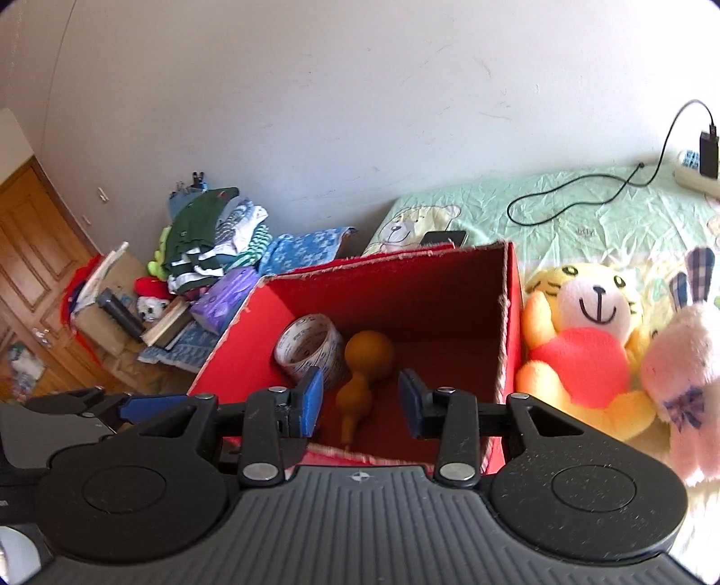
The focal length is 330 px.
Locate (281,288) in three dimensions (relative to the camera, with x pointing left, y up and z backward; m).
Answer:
(0.096, 0.008, -0.382)

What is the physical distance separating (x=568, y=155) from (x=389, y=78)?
347mm

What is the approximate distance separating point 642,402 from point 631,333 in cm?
6.1

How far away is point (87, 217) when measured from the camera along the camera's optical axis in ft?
4.883

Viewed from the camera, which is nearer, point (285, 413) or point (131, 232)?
point (285, 413)

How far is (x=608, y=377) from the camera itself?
0.180m

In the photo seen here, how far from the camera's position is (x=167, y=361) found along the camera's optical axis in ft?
2.154

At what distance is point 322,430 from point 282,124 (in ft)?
2.098

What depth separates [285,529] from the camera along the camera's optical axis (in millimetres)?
43

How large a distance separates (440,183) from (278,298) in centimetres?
41.3

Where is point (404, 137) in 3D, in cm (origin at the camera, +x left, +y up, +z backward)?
(-7.7, 30.4, -59.2)

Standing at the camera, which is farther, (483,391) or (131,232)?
(131,232)

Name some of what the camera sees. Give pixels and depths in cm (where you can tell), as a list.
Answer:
- pink rabbit plush (684,373)
- yellow tiger plush (585,341): 20.1 cm

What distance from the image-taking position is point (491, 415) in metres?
0.085

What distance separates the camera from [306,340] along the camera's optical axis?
16.41 inches

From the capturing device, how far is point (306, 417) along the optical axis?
0.305 ft

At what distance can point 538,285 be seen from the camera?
262 millimetres

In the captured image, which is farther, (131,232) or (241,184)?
(131,232)
